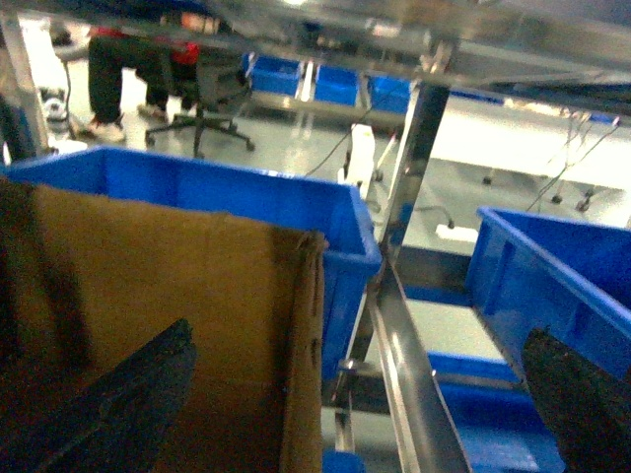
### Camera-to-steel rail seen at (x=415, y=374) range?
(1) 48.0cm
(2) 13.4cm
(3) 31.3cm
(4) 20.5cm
(1) 48.0cm

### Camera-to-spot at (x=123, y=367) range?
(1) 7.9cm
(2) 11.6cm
(1) 7.9cm

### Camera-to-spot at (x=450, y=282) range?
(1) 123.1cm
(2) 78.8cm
(2) 78.8cm

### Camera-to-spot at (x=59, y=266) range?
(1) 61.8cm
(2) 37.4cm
(2) 37.4cm

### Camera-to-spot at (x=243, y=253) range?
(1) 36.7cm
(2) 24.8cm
(1) 36.7cm

